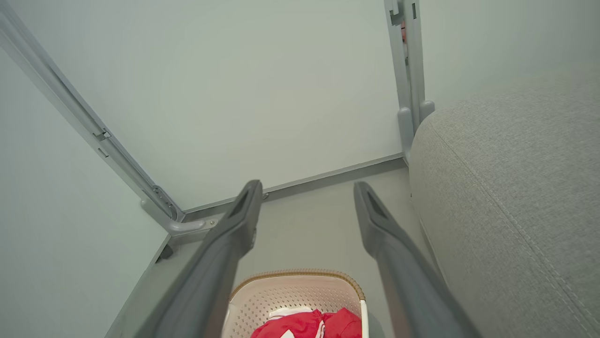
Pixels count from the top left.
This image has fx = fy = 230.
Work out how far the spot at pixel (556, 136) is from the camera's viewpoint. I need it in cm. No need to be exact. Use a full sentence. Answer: The spot at pixel (556, 136) has a depth from the camera of 25 cm.
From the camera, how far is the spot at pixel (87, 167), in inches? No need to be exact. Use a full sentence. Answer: The range from the camera to the spot at pixel (87, 167) is 26 in.
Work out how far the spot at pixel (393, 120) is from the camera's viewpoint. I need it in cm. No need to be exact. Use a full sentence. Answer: From the viewpoint of this photo, the spot at pixel (393, 120) is 73 cm away.
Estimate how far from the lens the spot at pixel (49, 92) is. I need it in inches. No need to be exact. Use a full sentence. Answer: The camera sees the spot at pixel (49, 92) at a depth of 24 in.
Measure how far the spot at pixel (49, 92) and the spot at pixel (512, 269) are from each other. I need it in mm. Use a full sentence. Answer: Measured point to point, the spot at pixel (49, 92) and the spot at pixel (512, 269) are 1062 mm apart.
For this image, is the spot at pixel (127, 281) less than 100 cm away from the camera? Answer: Yes
